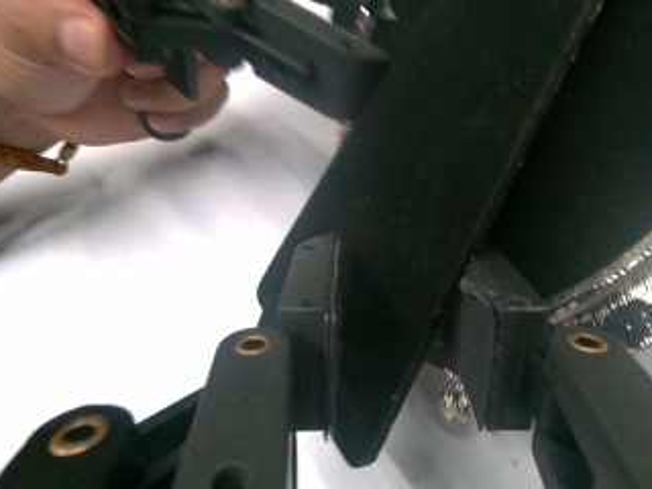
Which one's nearer, point (276, 190) or the black stand at pixel (432, 204)? Tell me briefly.
Should be the black stand at pixel (432, 204).
Is point (90, 249) farther from the camera than point (510, 62)?
yes
Estimate the distance between the camera and point (339, 180). Tell me briefly.
Close to 11 centimetres.
From where this photo was taken, how far away is point (410, 345)? Tell me briefly.
8 centimetres, roughly.
Is the separation between point (182, 316) and the camera under 9 centimetres?
no
Give me the depth of point (512, 249). Tell me briefly.
The camera is 9 centimetres from point (512, 249).
I want to know how far the black stand at pixel (432, 204) is from point (90, 249). Tell me briefly.
Close to 20 centimetres.
Please estimate how far point (512, 249) lies from point (182, 316). Tell me briefly.
approx 13 centimetres
